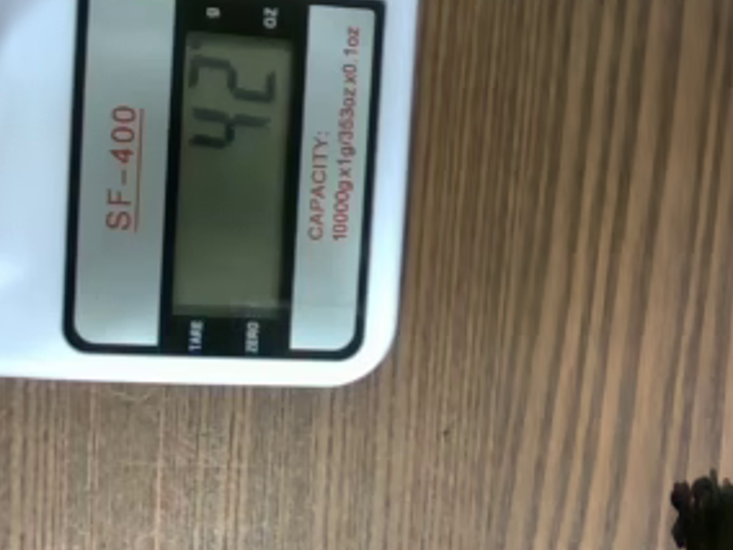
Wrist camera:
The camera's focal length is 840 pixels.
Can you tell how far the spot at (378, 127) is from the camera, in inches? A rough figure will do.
6 in
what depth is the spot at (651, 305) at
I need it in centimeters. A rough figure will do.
18 cm
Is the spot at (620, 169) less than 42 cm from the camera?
yes
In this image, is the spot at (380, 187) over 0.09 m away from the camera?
yes
